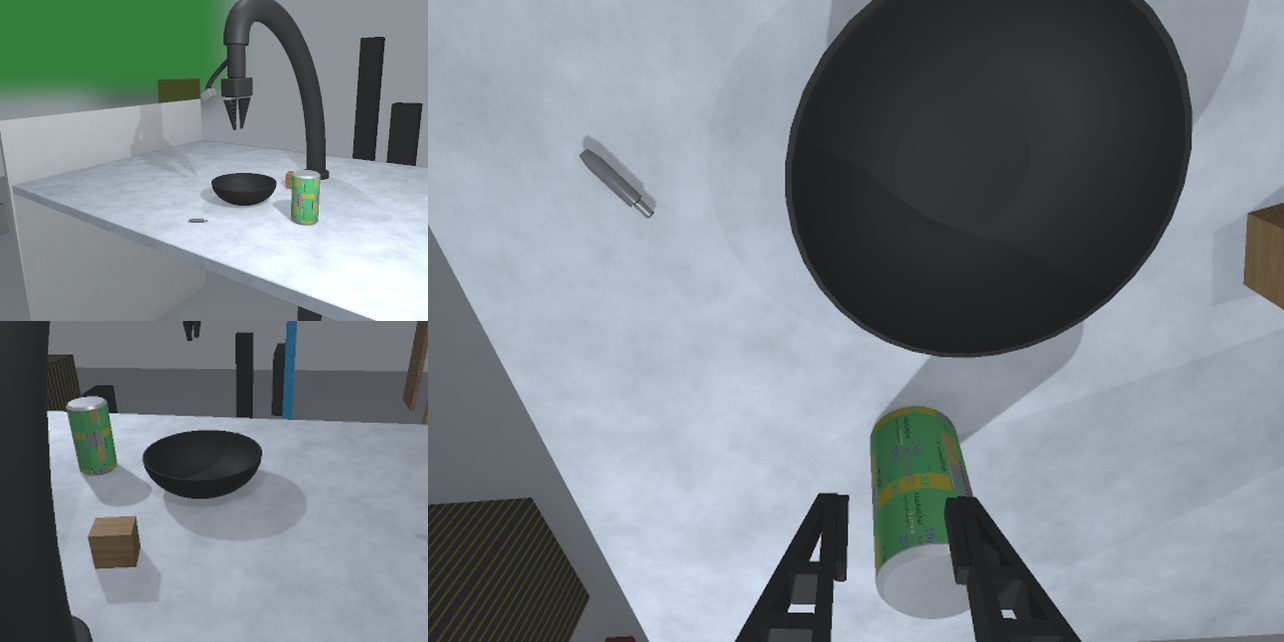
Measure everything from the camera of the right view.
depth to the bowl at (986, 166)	0.280 m
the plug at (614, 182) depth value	0.279 m
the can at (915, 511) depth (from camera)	0.285 m
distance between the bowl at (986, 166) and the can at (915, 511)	0.199 m
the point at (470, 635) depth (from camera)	1.415 m
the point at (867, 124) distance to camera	0.263 m
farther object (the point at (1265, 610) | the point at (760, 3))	the point at (1265, 610)
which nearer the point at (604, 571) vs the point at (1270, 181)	the point at (1270, 181)
